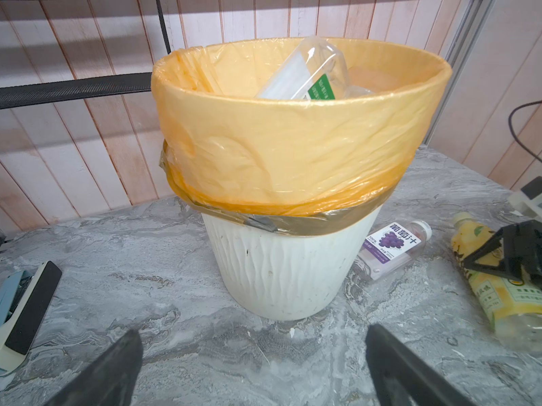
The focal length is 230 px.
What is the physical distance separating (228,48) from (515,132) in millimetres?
723

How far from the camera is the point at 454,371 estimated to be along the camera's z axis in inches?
11.85

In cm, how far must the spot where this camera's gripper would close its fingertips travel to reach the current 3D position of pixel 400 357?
5.3

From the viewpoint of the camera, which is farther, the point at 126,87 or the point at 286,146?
the point at 126,87

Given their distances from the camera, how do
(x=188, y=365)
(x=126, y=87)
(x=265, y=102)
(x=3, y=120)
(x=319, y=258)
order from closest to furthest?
(x=265, y=102)
(x=319, y=258)
(x=188, y=365)
(x=126, y=87)
(x=3, y=120)

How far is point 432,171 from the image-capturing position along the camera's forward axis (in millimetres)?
643

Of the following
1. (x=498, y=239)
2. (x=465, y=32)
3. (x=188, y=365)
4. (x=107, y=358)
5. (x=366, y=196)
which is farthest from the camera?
(x=465, y=32)

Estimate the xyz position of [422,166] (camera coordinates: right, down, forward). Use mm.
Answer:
(413, -93, 662)

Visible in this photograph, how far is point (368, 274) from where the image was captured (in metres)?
0.384

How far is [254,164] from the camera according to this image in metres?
0.162

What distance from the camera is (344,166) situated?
162 mm

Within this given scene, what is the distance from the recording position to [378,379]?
8.7 centimetres

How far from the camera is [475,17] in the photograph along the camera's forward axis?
24.12 inches

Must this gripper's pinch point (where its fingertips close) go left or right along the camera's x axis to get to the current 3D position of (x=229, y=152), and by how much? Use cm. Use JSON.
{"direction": "left", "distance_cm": 2.2}

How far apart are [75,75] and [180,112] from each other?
40.1cm

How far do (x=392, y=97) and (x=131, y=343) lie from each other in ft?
0.566

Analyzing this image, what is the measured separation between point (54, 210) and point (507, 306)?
0.833 meters

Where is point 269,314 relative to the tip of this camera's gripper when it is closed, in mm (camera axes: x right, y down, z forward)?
(4, 99, 235)

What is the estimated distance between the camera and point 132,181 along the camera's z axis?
20.75 inches

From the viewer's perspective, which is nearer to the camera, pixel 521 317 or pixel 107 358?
pixel 107 358

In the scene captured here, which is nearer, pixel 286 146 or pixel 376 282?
pixel 286 146

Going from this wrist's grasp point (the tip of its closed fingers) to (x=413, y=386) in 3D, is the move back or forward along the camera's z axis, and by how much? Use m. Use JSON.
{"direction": "back", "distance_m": 0.022}

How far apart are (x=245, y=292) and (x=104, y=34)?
18.48 inches

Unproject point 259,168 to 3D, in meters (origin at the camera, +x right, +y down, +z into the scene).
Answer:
(-0.009, -0.023, 0.163)

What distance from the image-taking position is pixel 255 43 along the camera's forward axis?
0.326m

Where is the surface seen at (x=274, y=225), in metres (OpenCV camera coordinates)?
(0.002, 0.018, 0.191)

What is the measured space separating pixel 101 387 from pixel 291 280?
0.212 m
